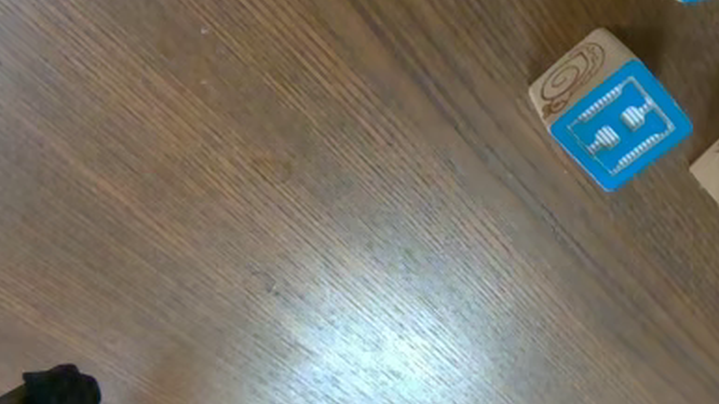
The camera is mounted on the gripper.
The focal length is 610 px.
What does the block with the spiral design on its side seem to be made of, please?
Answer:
It seems to be made of wood.
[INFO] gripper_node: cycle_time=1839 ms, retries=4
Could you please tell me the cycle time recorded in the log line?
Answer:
1839 ms
For this image, determine the depth of pixel (418, 319).
Answer:
~9.5 inches
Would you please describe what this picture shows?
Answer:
A block with a blue face and a spiral design on its side sits near the upper right of a brown wood-grain surface, with parts of other objects at the edges and a bright reflection near the bottom.
Which is nearer to the camera, would you say: the point @ (615, 112) or pixel (120, 125)?
Answer:
The point @ (615, 112)
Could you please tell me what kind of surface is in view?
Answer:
It is a brown surface with a wood-grain pattern.
